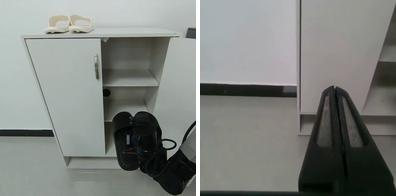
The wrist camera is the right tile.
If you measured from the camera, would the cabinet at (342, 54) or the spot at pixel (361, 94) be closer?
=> cabinet at (342, 54)
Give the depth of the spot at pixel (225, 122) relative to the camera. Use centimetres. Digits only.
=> 70.9
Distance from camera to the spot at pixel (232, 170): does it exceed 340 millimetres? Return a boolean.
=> true
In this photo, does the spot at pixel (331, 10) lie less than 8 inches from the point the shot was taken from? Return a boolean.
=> false
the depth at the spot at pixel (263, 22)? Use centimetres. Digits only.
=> 63.7
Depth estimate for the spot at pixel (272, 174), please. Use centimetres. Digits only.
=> 55.2
